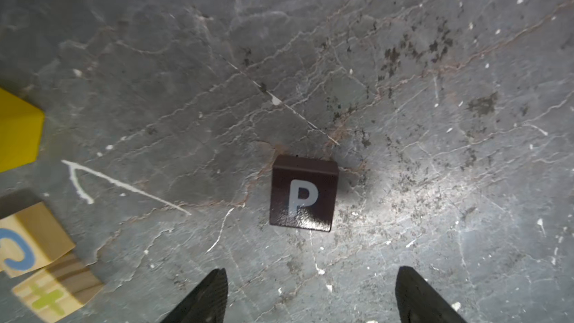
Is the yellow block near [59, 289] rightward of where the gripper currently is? No.
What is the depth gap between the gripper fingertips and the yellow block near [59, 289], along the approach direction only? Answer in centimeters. 1.9
